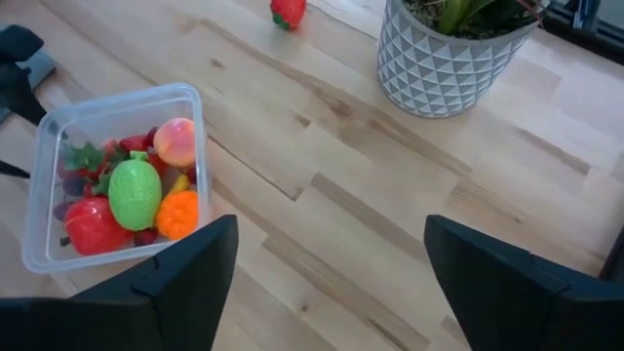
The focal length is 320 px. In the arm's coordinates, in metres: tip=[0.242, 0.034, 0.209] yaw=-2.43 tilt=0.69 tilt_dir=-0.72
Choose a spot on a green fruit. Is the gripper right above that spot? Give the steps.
Green fruit: pixel (135, 188)
Going straight down, the gripper lands at: (345, 262)
Error right in the picture: about -0.197 m
Error up in the picture: about 0.064 m
Picture right, in the arm's axes = (cos(yaw), sin(yaw)) = (cos(-2.43), sin(-2.43)) = (-0.757, -0.653)
Picture up, in the arm's axes = (-sin(yaw), cos(yaw)) = (0.653, -0.757)
Move = error right * picture right + error up * picture up = -0.197 * (-0.757, -0.653) + 0.064 * (0.653, -0.757) = (0.191, 0.080) m
Target = tip + move = (0.242, 0.034) + (0.191, 0.080) = (0.433, 0.114) m
Length of the move = sqrt(0.191^2 + 0.080^2) = 0.207 m
Lined up (within 0.02 m)? 0.207 >= 0.02, so no
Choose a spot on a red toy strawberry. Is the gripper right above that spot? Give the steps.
Red toy strawberry: pixel (293, 15)
Going straight down, the gripper lands at: (345, 262)
Error right in the picture: about -0.056 m
Error up in the picture: about 0.302 m
Picture right, in the arm's axes = (cos(yaw), sin(yaw)) = (cos(-2.43), sin(-2.43)) = (-0.757, -0.653)
Picture up, in the arm's axes = (-sin(yaw), cos(yaw)) = (0.653, -0.757)
Move = error right * picture right + error up * picture up = -0.056 * (-0.757, -0.653) + 0.302 * (0.653, -0.757) = (0.240, -0.192) m
Target = tip + move = (0.242, 0.034) + (0.240, -0.192) = (0.482, -0.158) m
Length of the move = sqrt(0.240^2 + (-0.192)^2) = 0.307 m
Lined up (within 0.02 m)? 0.307 >= 0.02, so no
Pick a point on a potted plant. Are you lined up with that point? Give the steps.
Potted plant: pixel (451, 40)
Going straight down, the gripper lands at: (345, 262)
Error right in the picture: about 0.092 m
Error up in the picture: about 0.170 m
Picture right, in the arm's axes = (cos(yaw), sin(yaw)) = (cos(-2.43), sin(-2.43)) = (-0.757, -0.653)
Picture up, in the arm's axes = (-sin(yaw), cos(yaw)) = (0.653, -0.757)
Move = error right * picture right + error up * picture up = 0.092 * (-0.757, -0.653) + 0.170 * (0.653, -0.757) = (0.041, -0.189) m
Target = tip + move = (0.242, 0.034) + (0.041, -0.189) = (0.283, -0.155) m
Length of the move = sqrt(0.041^2 + (-0.189)^2) = 0.193 m
Lined up (within 0.02 m)? 0.193 >= 0.02, so no
